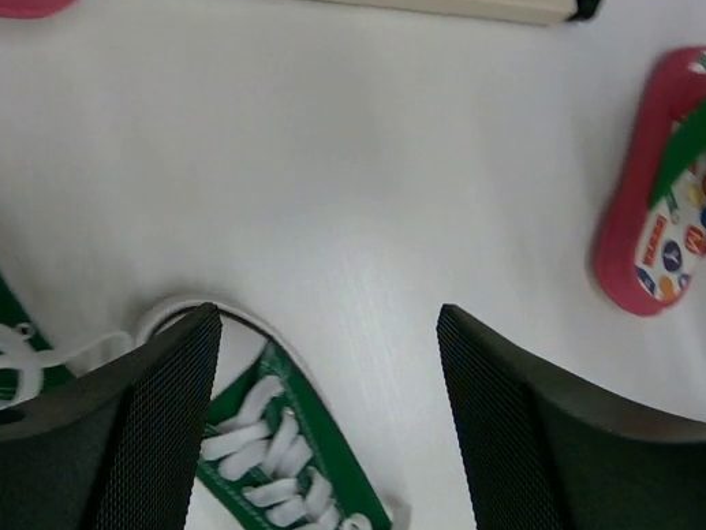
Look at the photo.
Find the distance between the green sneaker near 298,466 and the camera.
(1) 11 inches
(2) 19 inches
1
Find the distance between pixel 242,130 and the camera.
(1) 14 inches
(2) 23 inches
1
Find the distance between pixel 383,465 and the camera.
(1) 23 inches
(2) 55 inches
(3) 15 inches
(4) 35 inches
3
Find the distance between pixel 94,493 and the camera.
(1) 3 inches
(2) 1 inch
1
